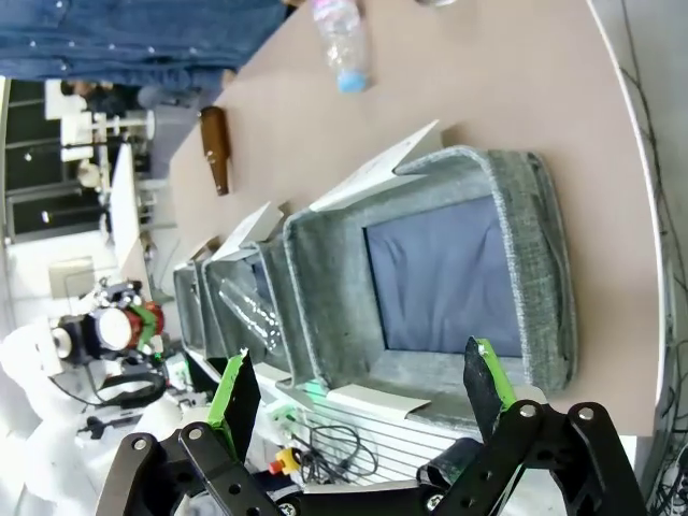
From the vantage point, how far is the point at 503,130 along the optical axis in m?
0.297

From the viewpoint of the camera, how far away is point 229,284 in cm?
72.6

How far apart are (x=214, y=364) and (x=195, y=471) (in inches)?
30.59

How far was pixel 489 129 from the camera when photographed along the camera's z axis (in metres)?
0.310

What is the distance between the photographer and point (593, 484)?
6.8 centimetres

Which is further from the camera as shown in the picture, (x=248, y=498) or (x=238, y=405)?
(x=238, y=405)

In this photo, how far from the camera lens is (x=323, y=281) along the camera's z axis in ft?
1.559

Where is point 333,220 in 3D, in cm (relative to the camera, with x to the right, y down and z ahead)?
(-0.4, -5.8, 47.2)

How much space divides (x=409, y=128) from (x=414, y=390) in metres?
0.292

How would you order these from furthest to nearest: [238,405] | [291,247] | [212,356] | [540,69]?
[212,356] > [291,247] > [540,69] > [238,405]

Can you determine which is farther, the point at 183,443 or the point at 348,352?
the point at 348,352

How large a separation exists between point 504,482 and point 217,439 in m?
0.072

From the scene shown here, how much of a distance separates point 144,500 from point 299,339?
1.466ft

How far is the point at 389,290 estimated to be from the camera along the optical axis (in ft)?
1.544

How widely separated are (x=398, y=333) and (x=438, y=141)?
0.235 meters

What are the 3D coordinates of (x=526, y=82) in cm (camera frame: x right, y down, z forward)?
(15.2, -15.0, 26.5)

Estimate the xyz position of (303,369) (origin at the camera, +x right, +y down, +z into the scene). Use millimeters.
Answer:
(-46, 139, 527)

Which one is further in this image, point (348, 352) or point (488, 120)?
point (348, 352)

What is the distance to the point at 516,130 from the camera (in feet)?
0.942

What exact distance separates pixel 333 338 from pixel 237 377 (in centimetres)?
34.9

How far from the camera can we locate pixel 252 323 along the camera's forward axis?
2.343ft

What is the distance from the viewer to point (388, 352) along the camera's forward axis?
486mm

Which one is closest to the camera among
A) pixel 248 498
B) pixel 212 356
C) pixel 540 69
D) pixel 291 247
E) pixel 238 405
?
pixel 248 498
